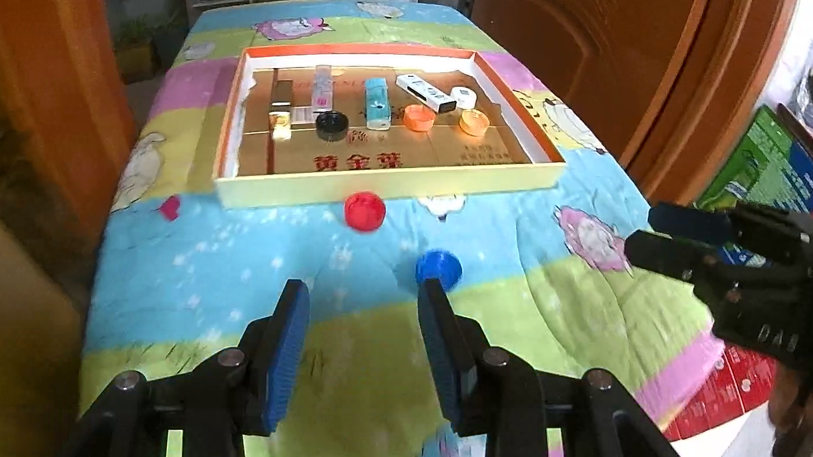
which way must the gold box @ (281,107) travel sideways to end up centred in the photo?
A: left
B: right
B
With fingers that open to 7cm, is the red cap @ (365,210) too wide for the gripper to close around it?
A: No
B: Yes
A
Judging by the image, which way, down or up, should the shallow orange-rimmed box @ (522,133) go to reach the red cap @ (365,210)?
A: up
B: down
B
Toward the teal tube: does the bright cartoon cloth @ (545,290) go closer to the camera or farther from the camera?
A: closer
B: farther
B
